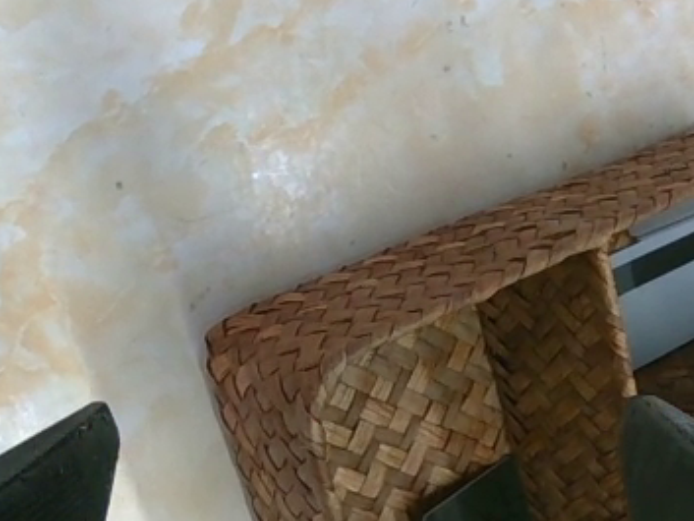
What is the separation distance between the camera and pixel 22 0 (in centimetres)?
25.5

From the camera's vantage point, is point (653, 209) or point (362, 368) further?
point (362, 368)

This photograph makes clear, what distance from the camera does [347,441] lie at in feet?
1.017

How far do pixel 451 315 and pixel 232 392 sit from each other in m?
0.100

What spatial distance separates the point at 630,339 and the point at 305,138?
0.562 feet

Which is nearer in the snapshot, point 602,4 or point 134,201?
point 134,201

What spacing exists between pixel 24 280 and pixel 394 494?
15.6 centimetres

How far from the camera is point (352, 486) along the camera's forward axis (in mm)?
313

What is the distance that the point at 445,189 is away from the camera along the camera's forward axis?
325mm

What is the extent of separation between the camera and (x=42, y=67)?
0.258m

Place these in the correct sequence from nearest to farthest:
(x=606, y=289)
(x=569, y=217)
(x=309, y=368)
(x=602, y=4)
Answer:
(x=309, y=368)
(x=606, y=289)
(x=569, y=217)
(x=602, y=4)

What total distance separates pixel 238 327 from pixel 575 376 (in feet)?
0.380

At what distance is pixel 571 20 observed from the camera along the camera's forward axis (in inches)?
13.63

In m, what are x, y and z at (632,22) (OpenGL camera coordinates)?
(0.121, 0.100, -0.361)

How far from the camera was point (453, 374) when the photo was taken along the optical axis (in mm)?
329

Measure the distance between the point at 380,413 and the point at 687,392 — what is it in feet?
0.410

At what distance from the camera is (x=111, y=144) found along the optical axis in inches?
10.55

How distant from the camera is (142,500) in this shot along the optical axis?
27.9 cm

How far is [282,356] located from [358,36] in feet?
0.421

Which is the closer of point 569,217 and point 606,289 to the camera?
point 606,289

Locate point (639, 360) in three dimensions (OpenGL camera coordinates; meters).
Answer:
(0.129, -0.044, -0.369)

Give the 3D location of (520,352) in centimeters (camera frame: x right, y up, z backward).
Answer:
(6.5, -3.5, -31.5)

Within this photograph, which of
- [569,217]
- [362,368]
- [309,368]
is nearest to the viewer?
[309,368]
